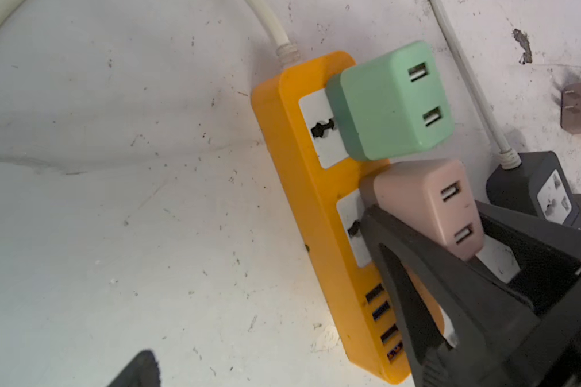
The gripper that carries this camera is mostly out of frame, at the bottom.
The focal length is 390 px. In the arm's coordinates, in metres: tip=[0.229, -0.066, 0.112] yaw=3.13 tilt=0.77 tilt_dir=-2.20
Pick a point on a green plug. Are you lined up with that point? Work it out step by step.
Green plug: pixel (385, 97)
Where the gripper would land, going straight down: (189, 300)
Error right in the image ~ 0.056 m
Error up in the image ~ 0.080 m
Image right, in the arm's axes = (cos(yaw), sin(yaw)) = (cos(3.13), sin(3.13)) = (-1.000, 0.012)
Image up, in the arm's axes = (-sin(yaw), cos(yaw)) = (-0.012, -1.000)
Move = error right * image right + error up * image up = 0.056 * (-1.000, 0.012) + 0.080 * (-0.012, -1.000) = (-0.057, -0.079) m
Target = tip + move = (0.229, -0.066) + (-0.057, -0.079) = (0.172, -0.145) m
Length of the move = sqrt((-0.057)**2 + (-0.079)**2) = 0.097 m
Lined up (within 0.02 m)? 0.097 >= 0.02, so no
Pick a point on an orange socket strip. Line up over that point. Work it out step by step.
Orange socket strip: pixel (362, 313)
Where the gripper would land, going straight down: (189, 300)
Error right in the image ~ 0.074 m
Error up in the image ~ -0.007 m
Image right, in the arm's axes = (cos(yaw), sin(yaw)) = (cos(3.13), sin(3.13)) = (-1.000, 0.012)
Image up, in the arm's axes = (-sin(yaw), cos(yaw)) = (-0.012, -1.000)
Move = error right * image right + error up * image up = 0.074 * (-1.000, 0.012) + (-0.007) * (-0.012, -1.000) = (-0.074, 0.008) m
Target = tip + move = (0.229, -0.066) + (-0.074, 0.008) = (0.155, -0.058) m
Length of the move = sqrt((-0.074)**2 + 0.008**2) = 0.074 m
Already lined up (within 0.02 m)? 0.074 >= 0.02, so no
